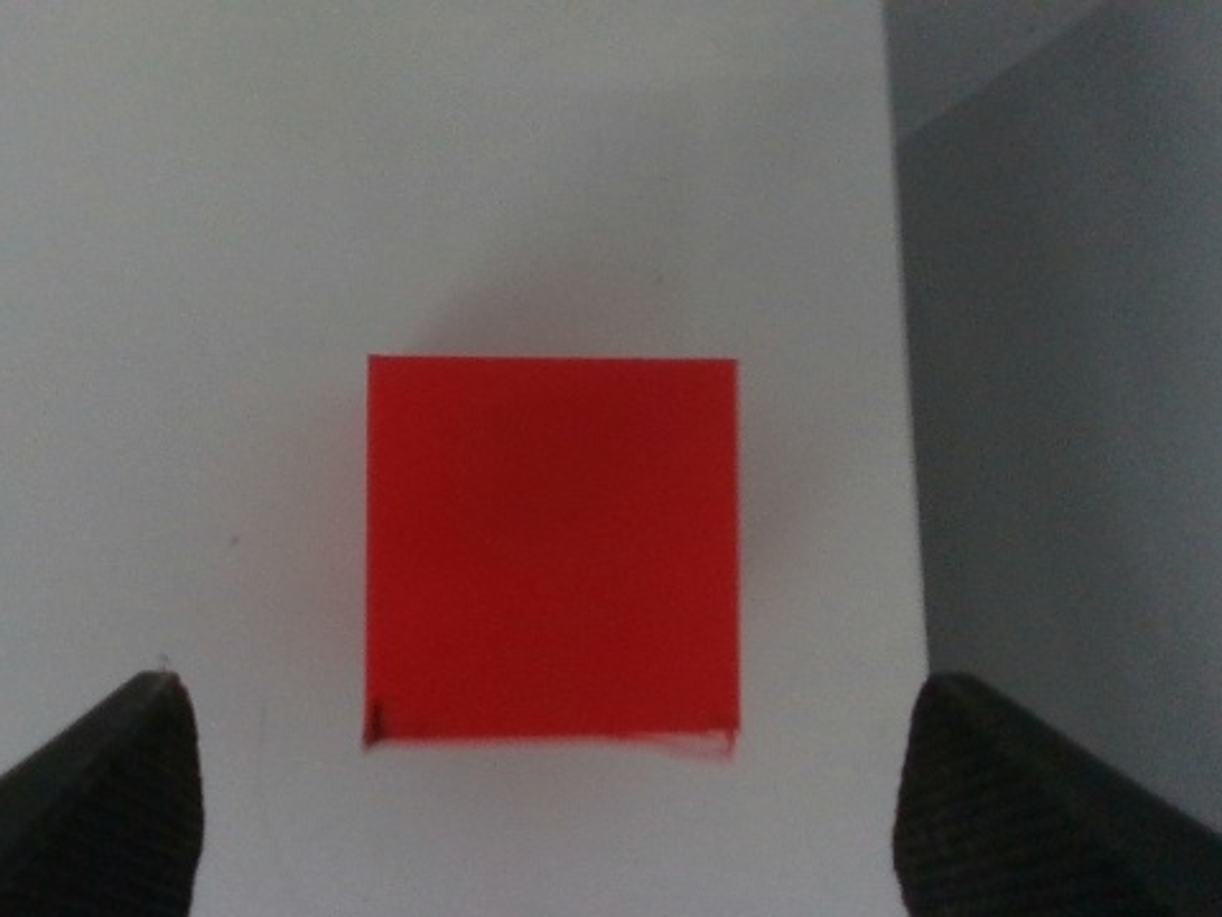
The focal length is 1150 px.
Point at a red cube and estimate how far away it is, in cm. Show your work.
Position in the image: (556, 546)
Edges: (551, 740), (556, 358)
Apparent span = sqrt((556 - 551)**2 + (740 - 358)**2) = 382 px
True span ~ 5.1 cm
Distance = focal length * true span / apparent span = 1150 * 5.1 / 382 = 15.4 cm
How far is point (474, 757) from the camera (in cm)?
20.2
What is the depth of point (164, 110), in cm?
19.8
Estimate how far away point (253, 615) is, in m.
0.199
